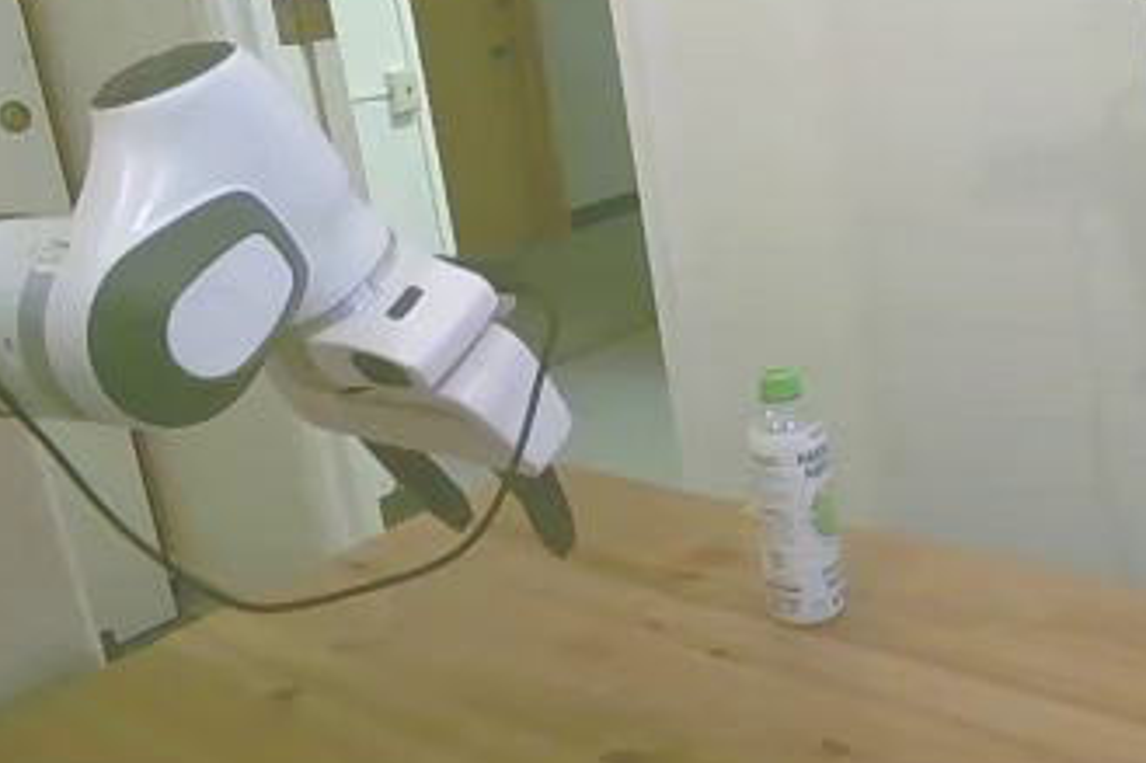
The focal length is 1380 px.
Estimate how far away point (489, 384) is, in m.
0.687
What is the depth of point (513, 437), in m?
0.697
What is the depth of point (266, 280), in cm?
61.8
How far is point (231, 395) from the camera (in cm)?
61.5
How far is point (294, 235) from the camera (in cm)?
64.8
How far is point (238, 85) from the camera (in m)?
0.626
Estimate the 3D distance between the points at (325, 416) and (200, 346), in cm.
21.7
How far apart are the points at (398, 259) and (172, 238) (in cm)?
13.3
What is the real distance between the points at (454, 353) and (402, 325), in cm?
2.9
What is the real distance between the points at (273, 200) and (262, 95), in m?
0.048
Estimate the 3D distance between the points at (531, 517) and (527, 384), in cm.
11.6
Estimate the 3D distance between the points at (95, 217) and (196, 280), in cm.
5.3
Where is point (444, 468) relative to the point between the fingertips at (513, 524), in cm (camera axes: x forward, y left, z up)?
0.5, 4.3, 3.3
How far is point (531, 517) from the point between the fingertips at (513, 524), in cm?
5.8
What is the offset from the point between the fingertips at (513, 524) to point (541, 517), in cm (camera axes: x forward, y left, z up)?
-5.7, -2.5, 1.3
